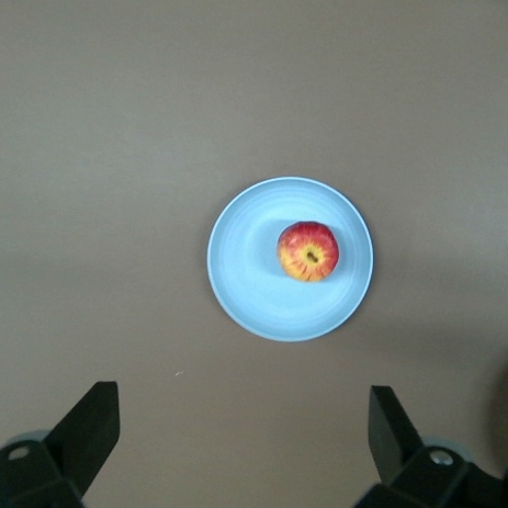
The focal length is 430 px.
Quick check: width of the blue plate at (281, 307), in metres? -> About 0.200 m
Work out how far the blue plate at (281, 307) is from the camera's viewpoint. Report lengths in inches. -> About 21.1 in
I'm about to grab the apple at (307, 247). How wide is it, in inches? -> About 2.7 in
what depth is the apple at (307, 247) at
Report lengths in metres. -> About 0.473 m
